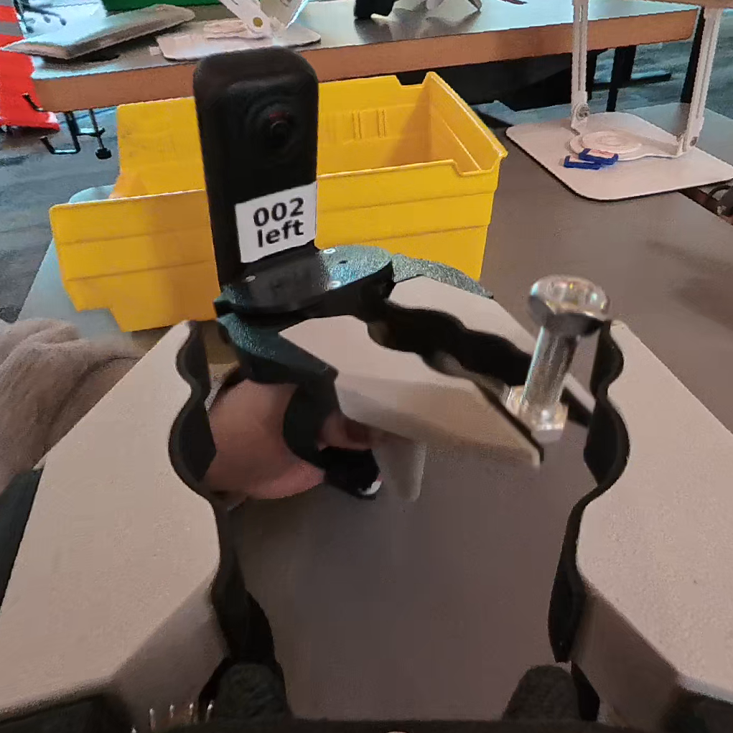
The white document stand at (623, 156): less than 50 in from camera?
Yes.
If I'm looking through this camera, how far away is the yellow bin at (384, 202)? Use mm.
Somewhere near 377 mm.
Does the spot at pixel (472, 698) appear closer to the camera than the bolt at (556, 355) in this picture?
No.
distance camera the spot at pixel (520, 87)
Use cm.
The depth is 72.5 cm.
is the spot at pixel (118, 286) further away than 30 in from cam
No.
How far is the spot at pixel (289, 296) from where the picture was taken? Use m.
Roughly 0.225 m from the viewpoint.
